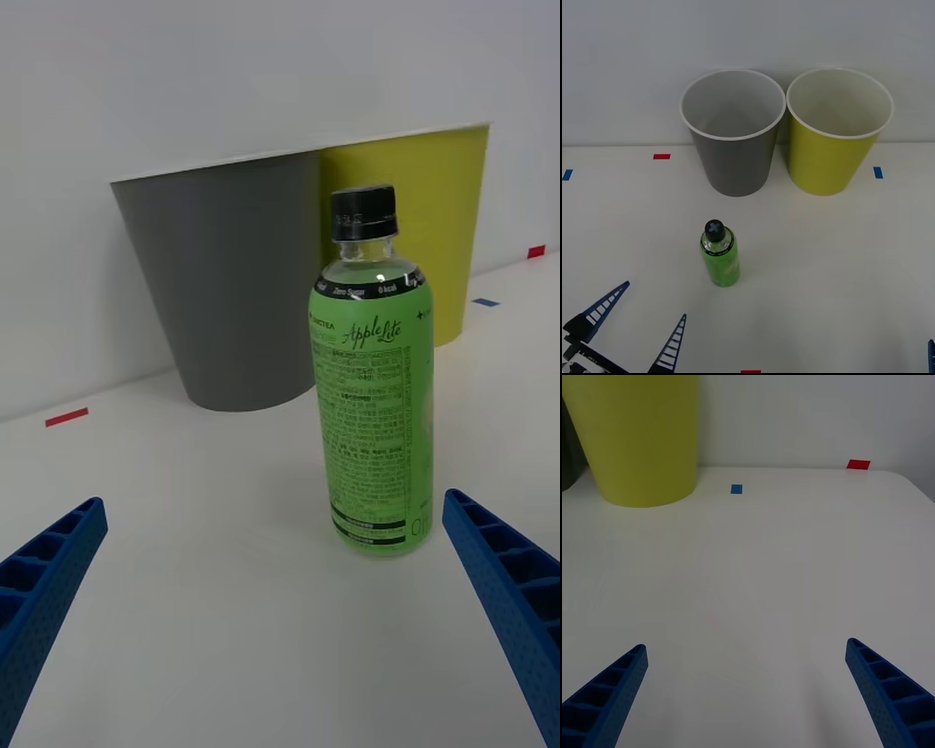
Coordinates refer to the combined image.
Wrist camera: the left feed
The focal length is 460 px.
width of the bottle at pixel [371, 432]?
0.061 metres

Distance of the bottle at pixel [371, 432] from the lens?
0.234 metres

